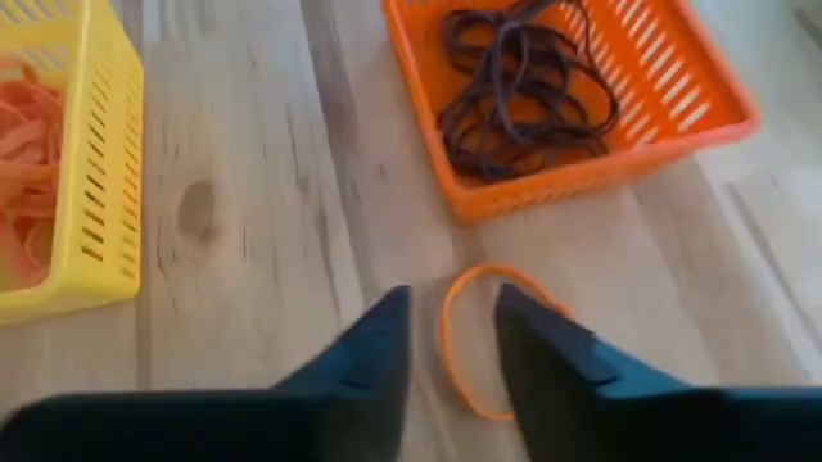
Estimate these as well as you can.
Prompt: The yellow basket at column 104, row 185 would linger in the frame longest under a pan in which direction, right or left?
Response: left

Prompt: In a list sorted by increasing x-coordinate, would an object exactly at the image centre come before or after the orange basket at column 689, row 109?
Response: before

